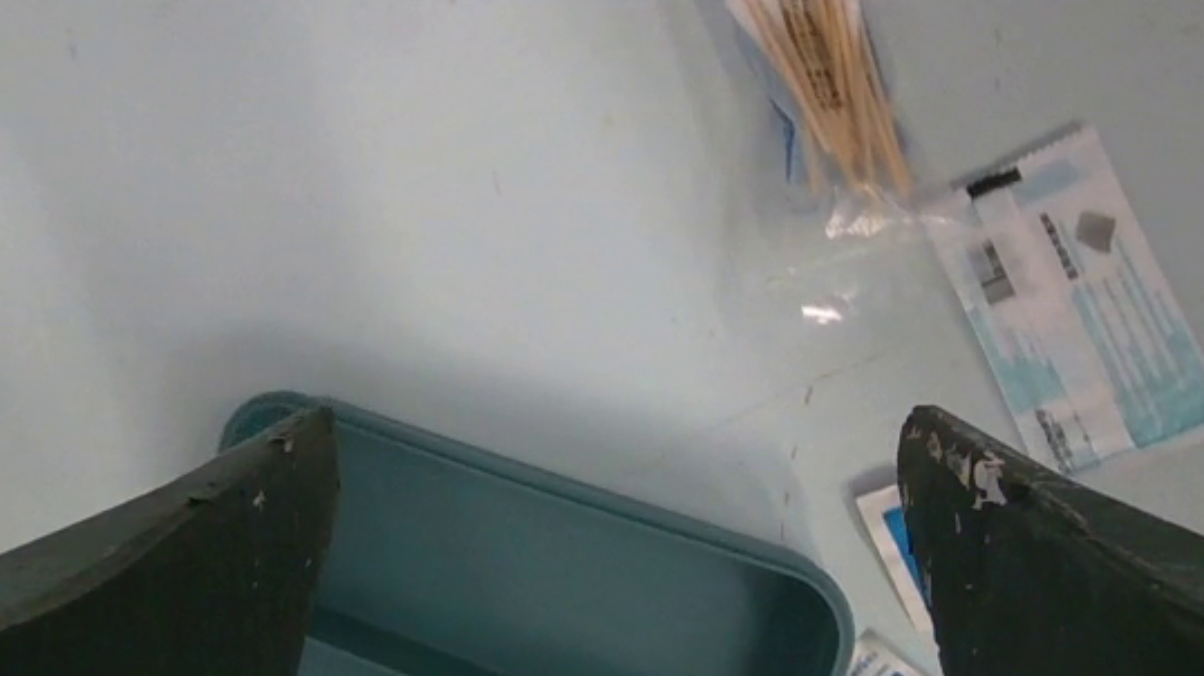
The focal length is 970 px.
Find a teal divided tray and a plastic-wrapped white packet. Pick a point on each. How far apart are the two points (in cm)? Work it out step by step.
Teal divided tray: at (574, 661), depth ≈ 32.8 cm
Plastic-wrapped white packet: at (1095, 359), depth ≈ 30.0 cm
Gap in the image plane ≈ 19.5 cm
Depth gap = 32.8 - 30.0 = 2.8 cm
Total distance = √(gap in the image plane² + depth gap²) = √(19.5² + 2.8²) = 19.7 cm
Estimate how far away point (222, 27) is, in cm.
35.1
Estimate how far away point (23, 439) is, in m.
0.370
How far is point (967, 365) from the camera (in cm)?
30.7
